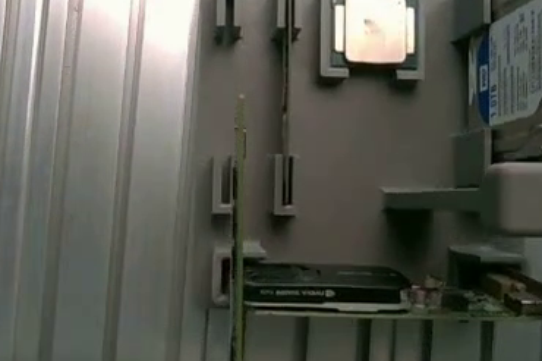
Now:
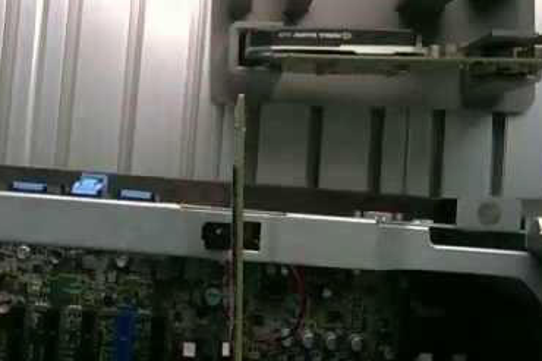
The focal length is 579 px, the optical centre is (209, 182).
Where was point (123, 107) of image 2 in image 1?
[106, 312]
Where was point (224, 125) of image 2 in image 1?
[208, 329]
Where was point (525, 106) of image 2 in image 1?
hidden
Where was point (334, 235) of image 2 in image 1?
out of view
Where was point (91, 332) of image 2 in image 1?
out of view
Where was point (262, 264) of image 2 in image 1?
out of view
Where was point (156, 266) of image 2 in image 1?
out of view
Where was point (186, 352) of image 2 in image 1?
out of view
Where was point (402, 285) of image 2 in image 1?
out of view
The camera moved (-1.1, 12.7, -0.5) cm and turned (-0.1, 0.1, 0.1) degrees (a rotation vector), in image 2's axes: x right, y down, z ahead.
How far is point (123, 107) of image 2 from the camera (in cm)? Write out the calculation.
Match in image 1: (106, 312)
Lens distortion: small
Corrected for the turn = (106, 312) rotated by (0.1, -0.1, -0.1) degrees = (105, 311)
Shift in y = 311 - 107 = 204 px
Pixels from centre = 311 - 182 = 129 px
Depth = (focal length * move down - pixels from centre * move ahead) / shift = (579 * 12.7 - 129 * (-0.5)) / 204 = (7353.3 - (-64.5)) / 204 = 7417.8 / 204 = 36.4 cm
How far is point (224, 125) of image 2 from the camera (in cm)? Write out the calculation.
Match in image 1: (208, 329)
Lens distortion: small
Corrected for the turn = (208, 329) rotated by (0.1, -0.1, -0.1) degrees = (207, 328)
Shift in y = 328 - 125 = 203 px
Pixels from centre = 328 - 182 = 146 px
Depth = (focal length * move down - pixels from centre * move ahead) / shift = (579 * 12.7 - 146 * (-0.5)) / 203 = (7353.3 - (-73)) / 203 = 7426.3 / 203 = 36.6 cm
